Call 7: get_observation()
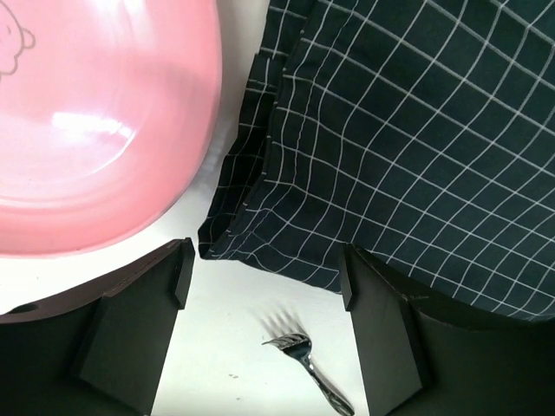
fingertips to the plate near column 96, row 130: 99 millimeters
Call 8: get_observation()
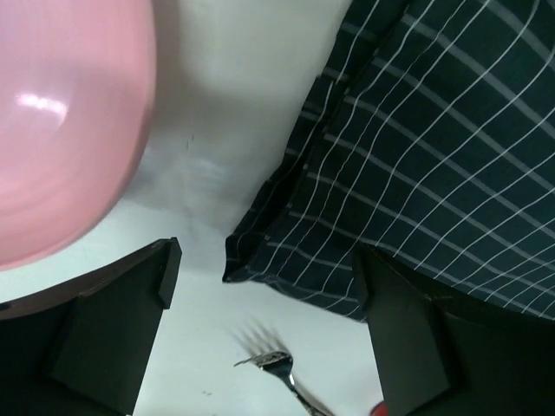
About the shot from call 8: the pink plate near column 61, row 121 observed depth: 128 millimeters
